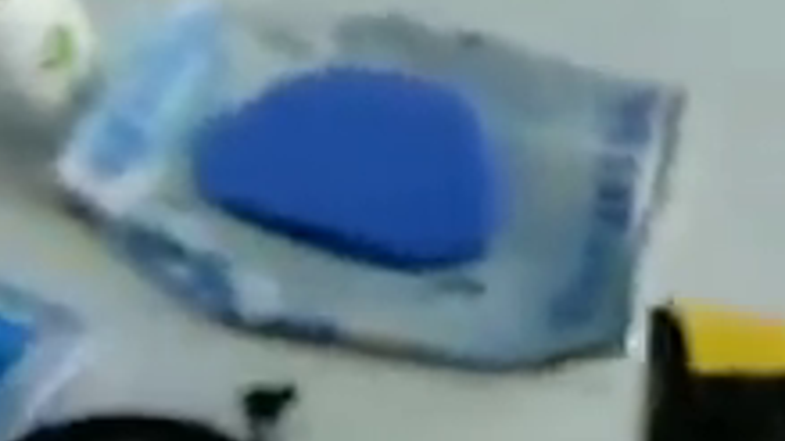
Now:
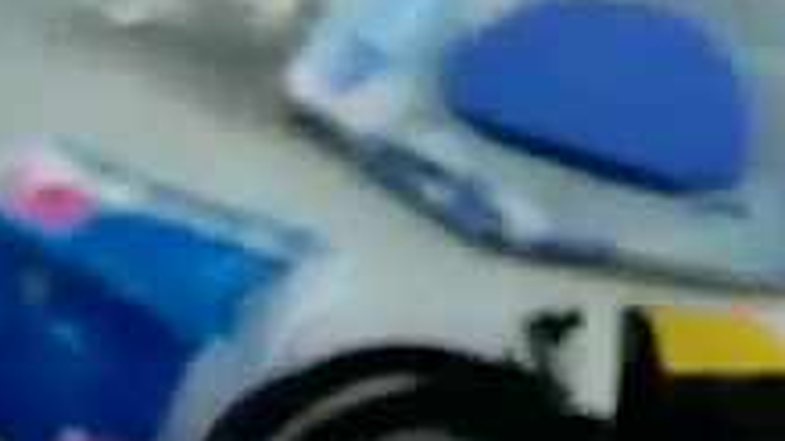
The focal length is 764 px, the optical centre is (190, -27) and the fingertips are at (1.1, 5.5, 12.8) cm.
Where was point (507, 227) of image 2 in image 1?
[240, 305]
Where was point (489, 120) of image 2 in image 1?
[235, 201]
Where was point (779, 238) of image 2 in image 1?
[508, 315]
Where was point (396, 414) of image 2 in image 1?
out of view
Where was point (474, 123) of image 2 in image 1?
[222, 204]
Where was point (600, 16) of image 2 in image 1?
[355, 90]
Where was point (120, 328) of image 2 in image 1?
out of view
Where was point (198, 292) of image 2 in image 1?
out of view
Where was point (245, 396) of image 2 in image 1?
out of view
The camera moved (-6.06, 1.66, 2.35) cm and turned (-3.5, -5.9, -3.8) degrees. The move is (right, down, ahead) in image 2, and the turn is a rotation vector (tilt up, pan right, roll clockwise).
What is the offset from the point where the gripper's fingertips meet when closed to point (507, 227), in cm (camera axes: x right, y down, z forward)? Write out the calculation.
Match in image 1: (240, 305)
Lens distortion: too large to triangulate
Depth ≈ 20.0 cm
Right of the camera ≈ 9.2 cm
Down from the camera ≈ 7.4 cm
Offset = (right, down, depth) - fingertips = (9.2, 7.4, 20.0) - (1.1, 5.5, 12.8) = (8.1, 1.9, 7.2) cm
Between the fingers? no
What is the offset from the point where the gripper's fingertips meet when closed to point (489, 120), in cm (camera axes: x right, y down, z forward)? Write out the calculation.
Match in image 1: (235, 201)
Lens distortion: too large to triangulate
Depth ≈ 22.8 cm
Right of the camera ≈ 9.6 cm
Down from the camera ≈ 4.7 cm
Offset = (right, down, depth) - fingertips = (9.6, 4.7, 22.8) - (1.1, 5.5, 12.8) = (8.5, -0.8, 10.0) cm
Between the fingers? no
